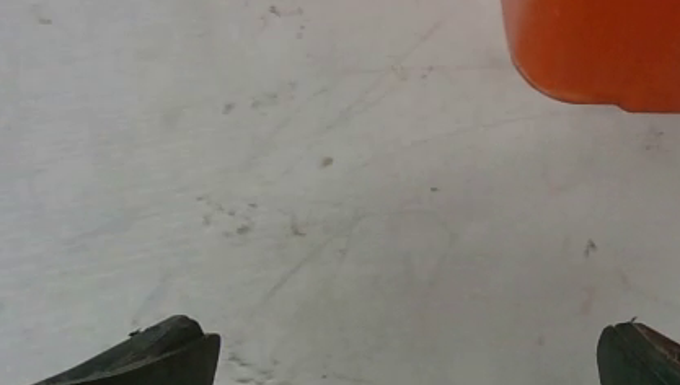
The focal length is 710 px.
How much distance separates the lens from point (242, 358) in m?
0.25

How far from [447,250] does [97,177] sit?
0.443 feet

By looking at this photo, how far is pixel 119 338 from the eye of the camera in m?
0.25

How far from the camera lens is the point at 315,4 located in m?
0.31

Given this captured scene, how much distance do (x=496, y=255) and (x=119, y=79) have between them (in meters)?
0.16

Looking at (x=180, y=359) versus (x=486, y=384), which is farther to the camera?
(x=486, y=384)

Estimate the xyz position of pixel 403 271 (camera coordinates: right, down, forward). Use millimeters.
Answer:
(24, 29, 260)

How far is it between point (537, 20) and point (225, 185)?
0.13m

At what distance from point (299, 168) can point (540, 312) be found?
0.349ft

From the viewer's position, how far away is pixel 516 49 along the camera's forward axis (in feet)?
0.94

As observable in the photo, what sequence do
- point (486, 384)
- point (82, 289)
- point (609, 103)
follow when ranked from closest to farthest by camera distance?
point (486, 384), point (82, 289), point (609, 103)

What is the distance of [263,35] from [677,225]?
0.18 meters

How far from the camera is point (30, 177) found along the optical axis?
280 millimetres

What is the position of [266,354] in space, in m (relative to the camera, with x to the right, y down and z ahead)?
(-0.025, 0.057, 0.249)

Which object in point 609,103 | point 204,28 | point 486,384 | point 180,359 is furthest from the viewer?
point 204,28

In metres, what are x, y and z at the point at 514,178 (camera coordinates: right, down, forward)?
(0.069, -0.005, 0.274)

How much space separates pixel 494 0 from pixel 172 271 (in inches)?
6.91

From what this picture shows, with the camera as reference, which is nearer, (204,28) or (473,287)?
(473,287)

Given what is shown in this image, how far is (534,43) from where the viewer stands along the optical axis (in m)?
0.27

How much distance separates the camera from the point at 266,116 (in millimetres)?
288

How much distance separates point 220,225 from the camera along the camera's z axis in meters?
0.27

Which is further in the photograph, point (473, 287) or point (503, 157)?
point (503, 157)

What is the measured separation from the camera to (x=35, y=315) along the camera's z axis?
0.26 m
